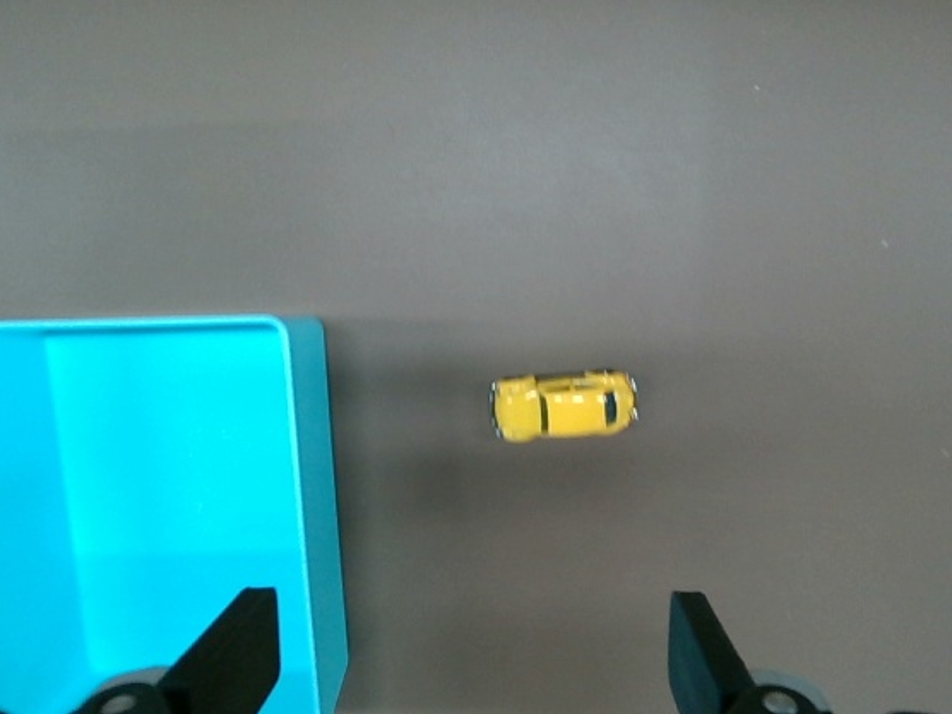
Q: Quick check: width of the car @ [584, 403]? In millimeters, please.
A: 49
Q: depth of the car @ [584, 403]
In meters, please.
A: 0.489
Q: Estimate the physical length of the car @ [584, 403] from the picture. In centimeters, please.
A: 11.0
